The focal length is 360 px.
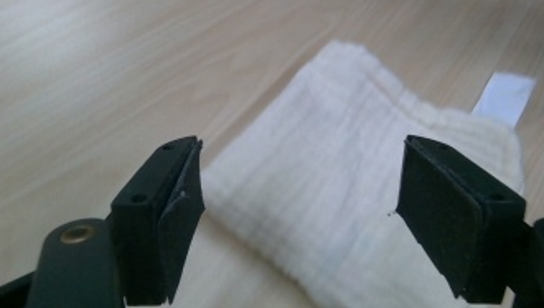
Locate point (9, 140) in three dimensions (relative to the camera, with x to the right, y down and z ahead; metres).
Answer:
(-0.143, -0.007, 0.192)

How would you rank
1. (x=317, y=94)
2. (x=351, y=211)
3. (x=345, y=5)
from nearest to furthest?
(x=351, y=211) → (x=317, y=94) → (x=345, y=5)

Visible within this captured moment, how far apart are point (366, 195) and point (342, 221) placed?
0.02 m

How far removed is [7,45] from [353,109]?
22.7 cm

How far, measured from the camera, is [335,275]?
18.0 centimetres

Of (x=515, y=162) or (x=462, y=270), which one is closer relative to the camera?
(x=462, y=270)

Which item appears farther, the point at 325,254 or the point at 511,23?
the point at 511,23

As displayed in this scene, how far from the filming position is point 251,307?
0.552ft

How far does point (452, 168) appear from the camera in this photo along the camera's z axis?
0.08m

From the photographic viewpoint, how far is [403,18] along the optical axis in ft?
0.99

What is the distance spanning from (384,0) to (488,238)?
0.964ft

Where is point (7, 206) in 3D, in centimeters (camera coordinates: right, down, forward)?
(-13.0, 2.6, 17.4)

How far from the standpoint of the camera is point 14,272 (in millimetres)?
160

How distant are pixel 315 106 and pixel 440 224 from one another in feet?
0.47

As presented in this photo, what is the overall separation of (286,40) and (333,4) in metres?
0.07

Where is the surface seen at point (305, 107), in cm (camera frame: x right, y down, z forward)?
(2.0, -2.8, 21.7)

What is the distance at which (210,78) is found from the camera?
0.24m

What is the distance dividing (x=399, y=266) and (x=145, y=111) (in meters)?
0.17

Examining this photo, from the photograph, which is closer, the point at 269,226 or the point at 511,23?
the point at 269,226

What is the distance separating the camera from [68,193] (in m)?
0.18

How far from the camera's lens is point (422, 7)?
317mm

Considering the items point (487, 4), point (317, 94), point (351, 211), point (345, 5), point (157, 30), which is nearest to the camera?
point (351, 211)

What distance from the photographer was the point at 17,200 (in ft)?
0.58
